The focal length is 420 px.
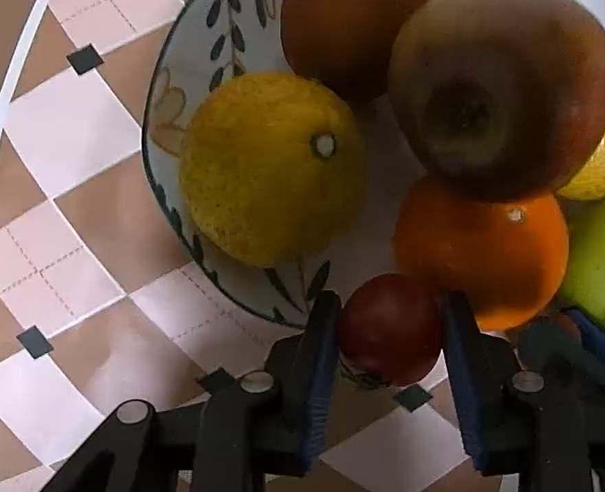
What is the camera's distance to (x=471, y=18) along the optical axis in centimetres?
7.8

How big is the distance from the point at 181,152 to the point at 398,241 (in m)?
0.076

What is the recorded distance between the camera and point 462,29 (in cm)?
8.0

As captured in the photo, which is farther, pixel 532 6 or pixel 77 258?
pixel 77 258

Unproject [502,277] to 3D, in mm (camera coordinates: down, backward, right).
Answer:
(11, -121, 62)

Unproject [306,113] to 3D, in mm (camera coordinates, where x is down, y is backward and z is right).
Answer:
(-34, -104, 0)

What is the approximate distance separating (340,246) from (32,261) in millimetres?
132

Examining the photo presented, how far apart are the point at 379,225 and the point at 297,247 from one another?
5.8 cm

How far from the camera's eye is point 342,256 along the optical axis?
162mm

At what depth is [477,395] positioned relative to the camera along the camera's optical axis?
74mm

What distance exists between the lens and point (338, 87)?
133 millimetres

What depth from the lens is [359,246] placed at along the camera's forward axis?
164mm

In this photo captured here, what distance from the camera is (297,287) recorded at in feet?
0.497

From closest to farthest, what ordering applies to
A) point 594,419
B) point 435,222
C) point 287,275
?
point 594,419, point 435,222, point 287,275

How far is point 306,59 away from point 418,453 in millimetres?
176

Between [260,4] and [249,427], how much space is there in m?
0.149

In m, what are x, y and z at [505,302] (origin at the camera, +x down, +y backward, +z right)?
(0.020, -0.124, 0.065)

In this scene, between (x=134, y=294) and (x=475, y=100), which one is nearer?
(x=475, y=100)

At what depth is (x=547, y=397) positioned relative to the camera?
0.221ft

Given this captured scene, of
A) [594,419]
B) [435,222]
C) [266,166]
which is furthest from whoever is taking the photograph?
[435,222]

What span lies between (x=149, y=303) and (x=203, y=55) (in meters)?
0.098

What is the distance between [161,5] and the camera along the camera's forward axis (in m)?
0.159

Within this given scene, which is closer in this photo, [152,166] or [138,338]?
[152,166]
